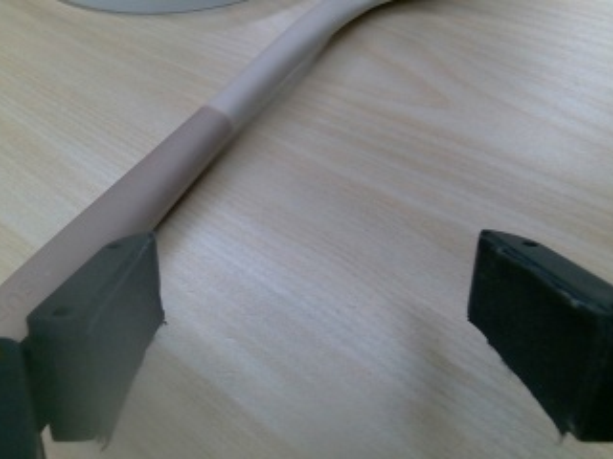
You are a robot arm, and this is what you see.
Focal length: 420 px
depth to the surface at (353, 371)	12 centimetres
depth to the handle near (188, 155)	14 centimetres
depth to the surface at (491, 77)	17 centimetres
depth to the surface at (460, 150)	16 centimetres
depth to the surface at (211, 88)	17 centimetres
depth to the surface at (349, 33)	19 centimetres
